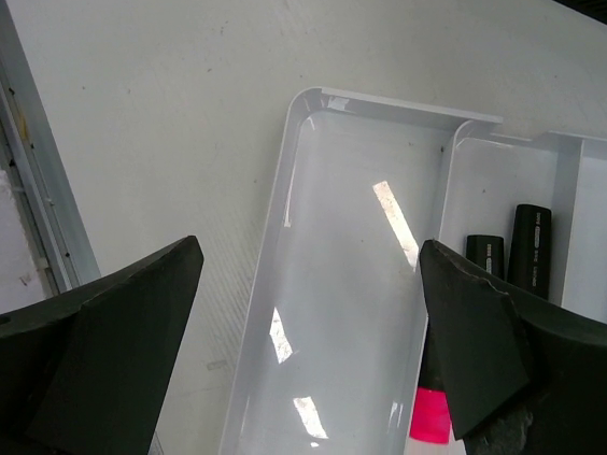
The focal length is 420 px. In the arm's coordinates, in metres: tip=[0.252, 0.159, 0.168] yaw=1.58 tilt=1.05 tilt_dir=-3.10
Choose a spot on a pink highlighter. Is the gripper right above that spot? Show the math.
Pink highlighter: at (429, 417)
Where the gripper would land: (329, 261)
Error right in the picture ≈ 0.064 m
Error up in the picture ≈ -0.098 m
Picture right, in the arm's axes = (cos(yaw), sin(yaw)) = (cos(1.58), sin(1.58)) = (-0.009, 1.000)
Picture up, in the arm's axes = (-sin(yaw), cos(yaw)) = (-1.000, -0.009)
Move = error right × picture right + error up × picture up = 0.064 × (-0.009, 1.000) + (-0.098) × (-1.000, -0.009) = (0.097, 0.065) m
New position = tip + move = (0.252, 0.159) + (0.097, 0.065) = (0.349, 0.224) m
Length of the move = √(0.097² + 0.065²) = 0.117 m
Lined up (within 0.02 m)? 0.117 ≥ 0.02, so no
